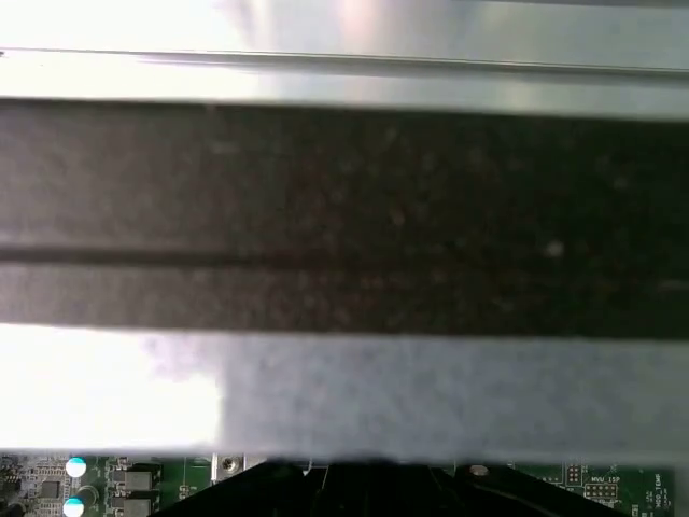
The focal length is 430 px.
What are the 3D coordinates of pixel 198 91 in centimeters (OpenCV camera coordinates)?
(-6.9, -8.2, 20.2)

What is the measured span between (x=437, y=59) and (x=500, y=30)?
3.3 centimetres

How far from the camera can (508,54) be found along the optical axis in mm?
200

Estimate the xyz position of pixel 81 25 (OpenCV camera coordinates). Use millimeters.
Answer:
(-124, -112, 198)

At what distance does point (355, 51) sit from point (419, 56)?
1.19 inches

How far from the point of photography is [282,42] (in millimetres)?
200

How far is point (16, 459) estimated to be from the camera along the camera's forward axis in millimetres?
167

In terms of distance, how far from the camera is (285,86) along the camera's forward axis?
0.201 meters

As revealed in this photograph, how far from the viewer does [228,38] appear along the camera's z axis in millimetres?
200

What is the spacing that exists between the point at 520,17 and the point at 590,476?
0.205 meters

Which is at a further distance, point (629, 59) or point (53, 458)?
point (629, 59)

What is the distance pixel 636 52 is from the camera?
20.0 centimetres

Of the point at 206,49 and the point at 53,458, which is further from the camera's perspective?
the point at 206,49

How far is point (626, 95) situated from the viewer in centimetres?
20.2

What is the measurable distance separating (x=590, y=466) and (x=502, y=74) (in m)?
0.177

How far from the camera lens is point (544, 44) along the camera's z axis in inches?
7.87

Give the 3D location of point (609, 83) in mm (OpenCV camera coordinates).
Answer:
(127, -86, 202)

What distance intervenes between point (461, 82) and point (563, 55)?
0.164ft

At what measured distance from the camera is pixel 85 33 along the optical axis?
7.81 inches

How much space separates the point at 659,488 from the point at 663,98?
0.574ft
